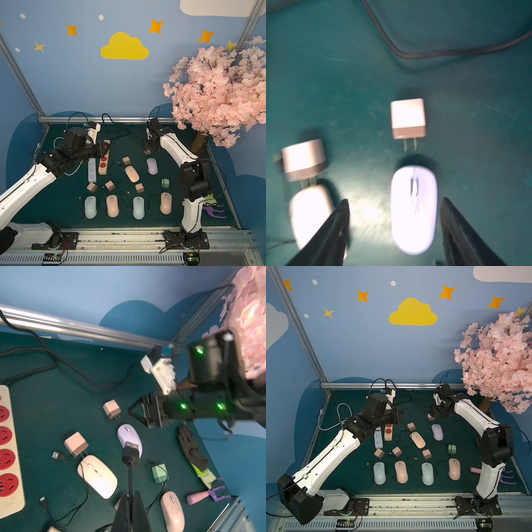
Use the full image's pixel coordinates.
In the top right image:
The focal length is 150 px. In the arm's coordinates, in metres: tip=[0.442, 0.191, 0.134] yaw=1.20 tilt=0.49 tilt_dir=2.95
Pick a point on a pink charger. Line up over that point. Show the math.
Pink charger: pixel (408, 119)
Going straight down, the gripper lands at: (399, 169)
Error right in the picture ≈ 0.012 m
Error up in the picture ≈ 0.062 m
Picture right, in the arm's axes = (cos(yaw), sin(yaw)) = (cos(1.20), sin(1.20)) = (0.362, 0.932)
Picture up, in the arm's axes = (-sin(yaw), cos(yaw)) = (-0.932, 0.362)
Move = error right × picture right + error up × picture up = 0.012 × (0.362, 0.932) + 0.062 × (-0.932, 0.362) = (-0.053, 0.034) m
New position = tip + move = (0.442, 0.191) + (-0.053, 0.034) = (0.389, 0.225) m
Length of the move = √((-0.053)² + 0.034²) = 0.063 m
Lined up before the move (within 0.02 m)? 0.063 ≥ 0.02, so no
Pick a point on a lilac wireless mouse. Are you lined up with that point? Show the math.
Lilac wireless mouse: pixel (413, 208)
Going straight down, the gripper lands at: (399, 169)
Error right in the picture ≈ 0.018 m
Error up in the picture ≈ -0.043 m
Picture right, in the arm's axes = (cos(yaw), sin(yaw)) = (cos(1.20), sin(1.20)) = (0.362, 0.932)
Picture up, in the arm's axes = (-sin(yaw), cos(yaw)) = (-0.932, 0.362)
Move = error right × picture right + error up × picture up = 0.018 × (0.362, 0.932) + (-0.043) × (-0.932, 0.362) = (0.047, 0.001) m
New position = tip + move = (0.442, 0.191) + (0.047, 0.001) = (0.489, 0.192) m
Length of the move = √(0.047² + 0.001²) = 0.047 m
Lined up (within 0.02 m)? 0.047 ≥ 0.02, so no
